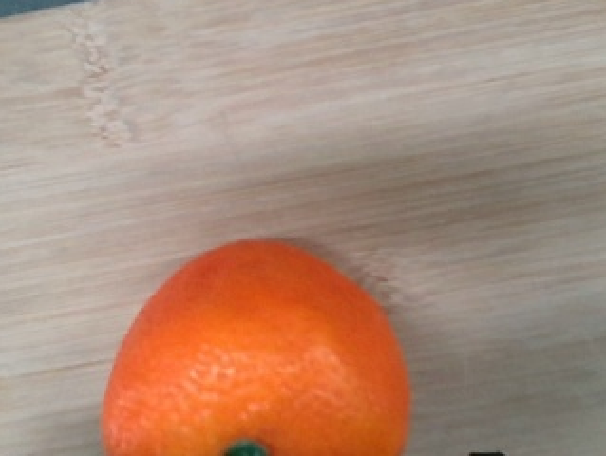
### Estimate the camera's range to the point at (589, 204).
About 189 mm.

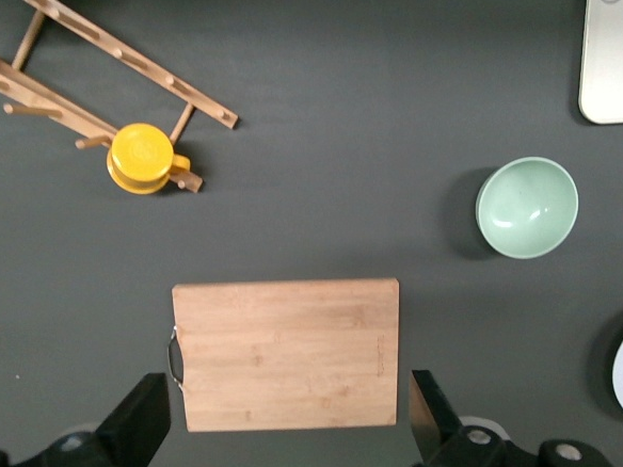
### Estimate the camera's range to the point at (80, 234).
About 598 mm.

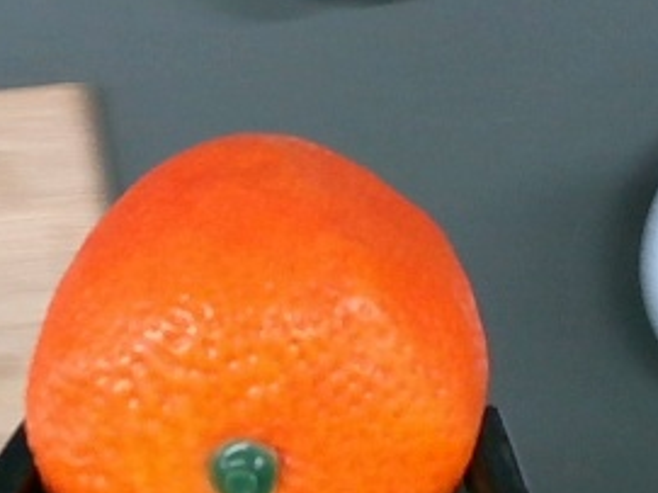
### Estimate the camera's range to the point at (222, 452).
About 125 mm.

